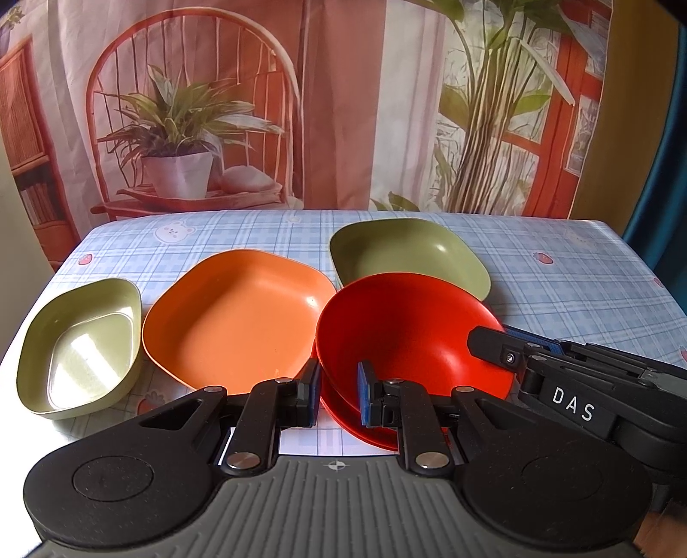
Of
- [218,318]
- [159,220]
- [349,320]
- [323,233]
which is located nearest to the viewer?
[349,320]

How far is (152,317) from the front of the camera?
23.8cm

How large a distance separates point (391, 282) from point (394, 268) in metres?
0.131

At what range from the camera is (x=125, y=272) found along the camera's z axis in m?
0.323

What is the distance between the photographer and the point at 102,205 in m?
0.532

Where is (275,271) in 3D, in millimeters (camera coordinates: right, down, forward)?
(-57, -17, 297)

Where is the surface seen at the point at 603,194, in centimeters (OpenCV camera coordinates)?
(54.2, -19.3, 46.5)

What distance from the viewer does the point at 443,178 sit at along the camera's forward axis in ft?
1.622

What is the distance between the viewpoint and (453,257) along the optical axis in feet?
1.085

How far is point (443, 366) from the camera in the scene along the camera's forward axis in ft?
0.654

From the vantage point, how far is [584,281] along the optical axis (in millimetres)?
333

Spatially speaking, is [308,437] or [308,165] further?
[308,165]

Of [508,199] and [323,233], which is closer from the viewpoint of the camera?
[323,233]

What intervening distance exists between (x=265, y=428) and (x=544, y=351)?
129 millimetres

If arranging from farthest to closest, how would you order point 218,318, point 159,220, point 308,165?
point 308,165 > point 159,220 > point 218,318

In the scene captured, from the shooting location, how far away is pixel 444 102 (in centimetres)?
40.8

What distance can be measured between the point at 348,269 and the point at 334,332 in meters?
0.144

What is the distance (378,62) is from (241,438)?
47.4cm

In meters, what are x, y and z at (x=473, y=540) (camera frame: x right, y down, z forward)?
(0.022, 0.040, 0.036)

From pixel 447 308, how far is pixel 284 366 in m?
0.129

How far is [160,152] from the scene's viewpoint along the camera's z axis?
17.77 inches

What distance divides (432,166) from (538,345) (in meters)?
0.415

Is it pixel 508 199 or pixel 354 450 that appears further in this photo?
pixel 508 199
